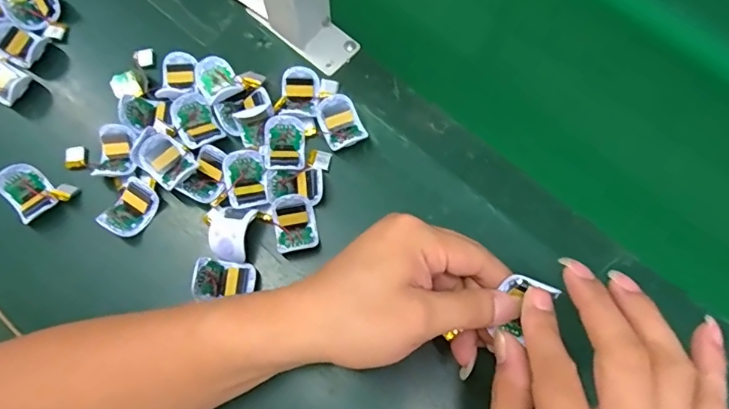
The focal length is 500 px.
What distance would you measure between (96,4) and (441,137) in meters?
0.334

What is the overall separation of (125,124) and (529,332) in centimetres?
31.5

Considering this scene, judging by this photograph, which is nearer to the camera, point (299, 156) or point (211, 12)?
point (299, 156)

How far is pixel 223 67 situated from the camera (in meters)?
0.406

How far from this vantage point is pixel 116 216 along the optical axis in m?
0.363

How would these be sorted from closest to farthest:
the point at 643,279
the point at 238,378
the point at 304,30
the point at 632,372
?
1. the point at 632,372
2. the point at 238,378
3. the point at 643,279
4. the point at 304,30

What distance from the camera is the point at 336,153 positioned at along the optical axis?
38.6cm

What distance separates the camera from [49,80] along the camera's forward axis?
417mm

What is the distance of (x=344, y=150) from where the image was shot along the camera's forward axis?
1.269 feet

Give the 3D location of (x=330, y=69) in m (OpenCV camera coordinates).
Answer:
(-0.028, -0.110, 0.409)

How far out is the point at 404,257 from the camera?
10.20 inches

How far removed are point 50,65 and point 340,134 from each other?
0.851 ft

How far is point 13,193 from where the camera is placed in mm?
372

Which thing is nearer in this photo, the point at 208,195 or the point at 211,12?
the point at 208,195

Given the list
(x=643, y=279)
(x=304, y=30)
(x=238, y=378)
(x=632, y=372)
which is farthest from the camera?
(x=304, y=30)

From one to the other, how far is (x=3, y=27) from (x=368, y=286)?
392mm

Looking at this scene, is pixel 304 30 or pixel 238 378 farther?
pixel 304 30

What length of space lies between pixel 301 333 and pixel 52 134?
307mm

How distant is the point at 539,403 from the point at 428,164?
0.625ft

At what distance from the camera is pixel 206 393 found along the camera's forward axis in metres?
0.278

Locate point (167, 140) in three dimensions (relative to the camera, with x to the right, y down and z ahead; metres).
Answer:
(-0.148, -0.048, 0.373)

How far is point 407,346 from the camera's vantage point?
0.849 ft

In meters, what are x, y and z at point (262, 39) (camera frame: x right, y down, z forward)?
(-0.086, -0.139, 0.422)
